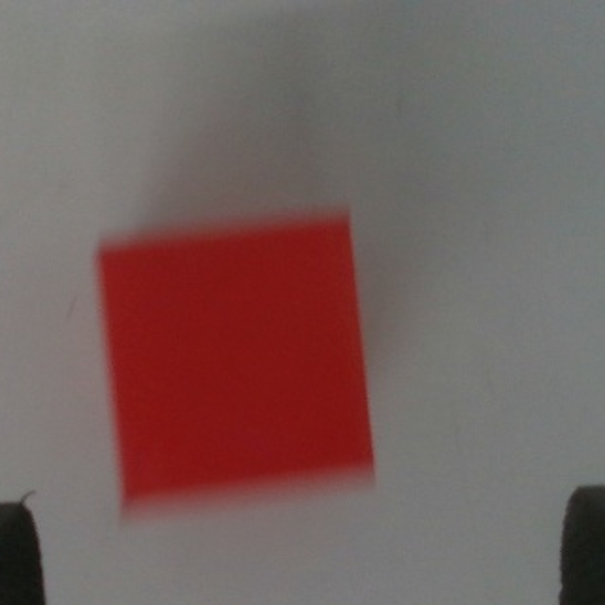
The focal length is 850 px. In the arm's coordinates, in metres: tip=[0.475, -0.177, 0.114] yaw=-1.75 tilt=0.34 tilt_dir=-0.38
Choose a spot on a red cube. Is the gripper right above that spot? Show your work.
Red cube: pixel (232, 359)
Spot straight below the gripper: (285, 480)
Gap right in the picture ≈ -0.008 m
Gap up in the picture ≈ 0.024 m
Picture right, in the arm's axes = (cos(yaw), sin(yaw)) = (cos(-1.75), sin(-1.75)) = (-0.178, -0.984)
Picture up, in the arm's axes = (-sin(yaw), cos(yaw)) = (0.984, -0.178)
Move = gap right · picture right + gap up · picture up = -0.008 · (-0.178, -0.984) + 0.024 · (0.984, -0.178) = (0.025, 0.004) m
Goal = tip + move = (0.475, -0.177) + (0.025, 0.004) = (0.500, -0.173) m
Distance to move = √(0.025² + 0.004²) = 0.025 m
Lined up (within 0.02 m)? 0.025 ≥ 0.02, so no
